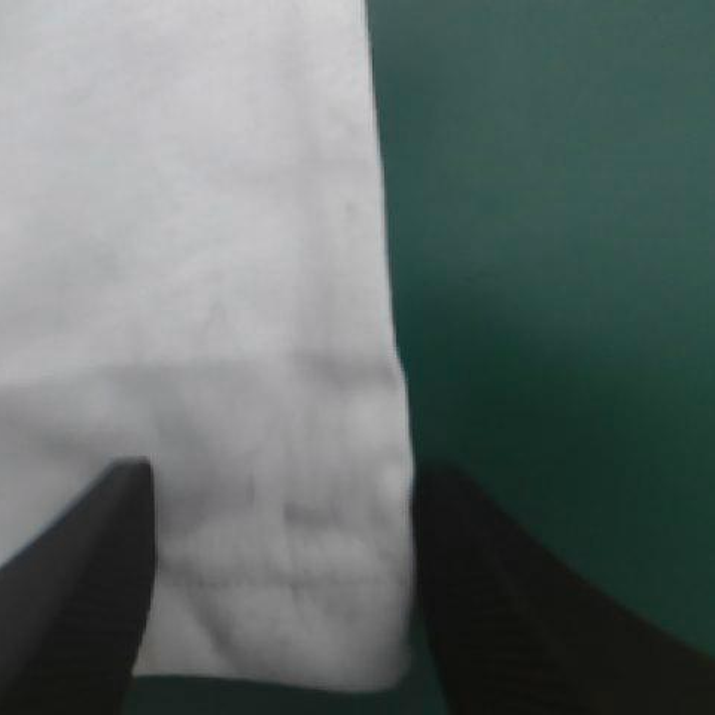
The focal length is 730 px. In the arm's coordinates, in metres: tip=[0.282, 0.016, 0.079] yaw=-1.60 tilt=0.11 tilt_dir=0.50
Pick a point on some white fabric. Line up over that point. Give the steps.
White fabric: at (93, 219)
Where the gripper would land: (286, 516)
Offset right in the picture ≈ -0.030 m
Offset up in the picture ≈ 0.049 m
Picture right, in the arm's axes = (cos(yaw), sin(yaw)) = (cos(-1.60), sin(-1.60)) = (-0.029, -1.000)
Picture up, in the arm's axes = (-sin(yaw), cos(yaw)) = (1.000, -0.029)
Move = offset right * picture right + offset up * picture up = -0.030 * (-0.029, -1.000) + 0.049 * (1.000, -0.029) = (0.050, 0.029) m
Goal = tip + move = (0.282, 0.016) + (0.050, 0.029) = (0.332, 0.045) m
Length of the move = sqrt(0.050^2 + 0.029^2) = 0.058 m
Already lined up (within 0.02 m)? 0.058 >= 0.02, so no
